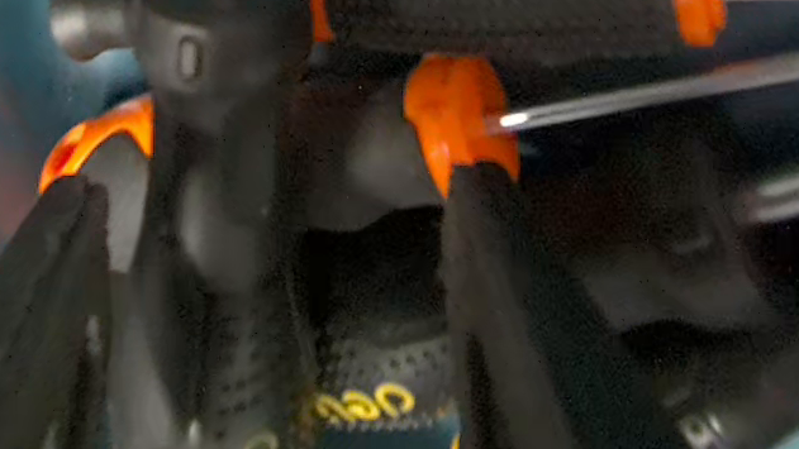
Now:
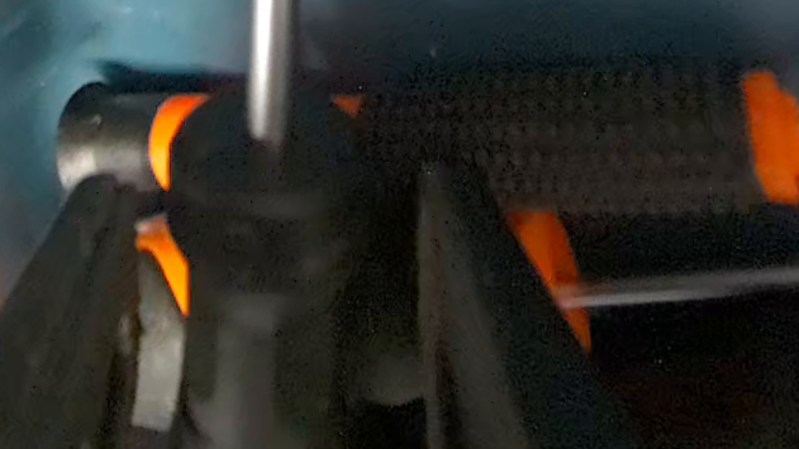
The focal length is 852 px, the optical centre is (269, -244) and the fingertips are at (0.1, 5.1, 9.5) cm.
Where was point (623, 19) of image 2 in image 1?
out of view
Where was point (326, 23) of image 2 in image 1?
out of view
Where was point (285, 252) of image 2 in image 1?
[234, 63]
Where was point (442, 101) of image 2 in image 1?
out of view
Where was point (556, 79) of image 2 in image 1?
out of view
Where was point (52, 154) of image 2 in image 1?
[46, 29]
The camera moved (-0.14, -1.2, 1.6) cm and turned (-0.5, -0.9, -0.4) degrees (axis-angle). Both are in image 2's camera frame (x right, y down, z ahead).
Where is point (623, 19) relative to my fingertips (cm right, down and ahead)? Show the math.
Match in image 1: out of view, so can't triangulate
Depth by eye ~ 9.4 cm
Right of the camera ~ 3.9 cm
Down from the camera ~ 2.7 cm
Offset = (right, down, depth) - fingertips = (3.9, 2.7, 9.4) - (0.1, 5.1, 9.5) = (3.8, -2.4, -0.1) cm
Between the fingers? no
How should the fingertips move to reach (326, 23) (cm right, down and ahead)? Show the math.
Match in image 1: out of view, so can't triangulate
Depth by eye ~ 10.8 cm
Right of the camera ~ 0.7 cm
Down from the camera ~ 3.2 cm
Offset = (right, down, depth) - fingertips = (0.7, 3.2, 10.8) - (0.1, 5.1, 9.5) = (0.6, -1.9, 1.3) cm
Between the fingers? no
